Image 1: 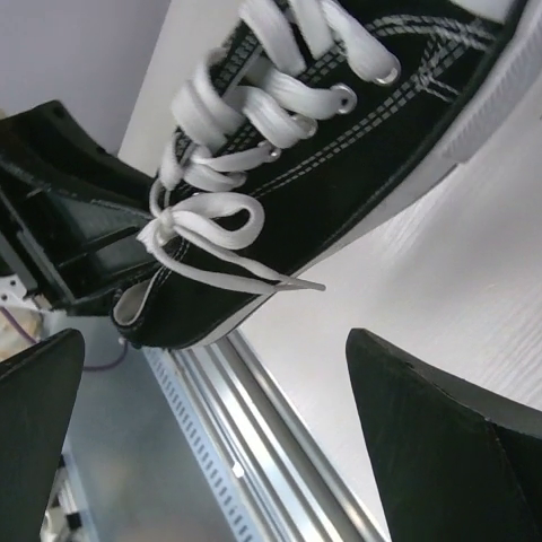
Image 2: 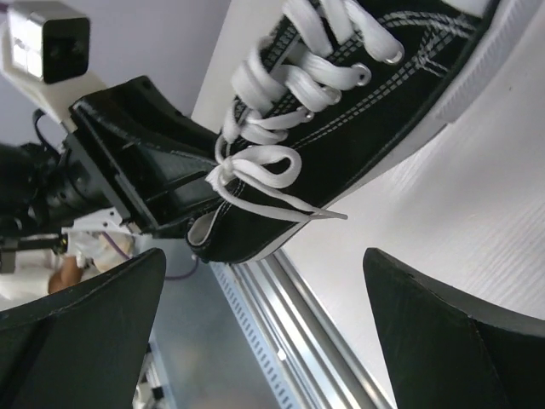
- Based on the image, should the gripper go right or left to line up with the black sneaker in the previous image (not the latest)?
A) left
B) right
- B) right
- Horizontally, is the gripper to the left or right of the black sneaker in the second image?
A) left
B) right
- A) left
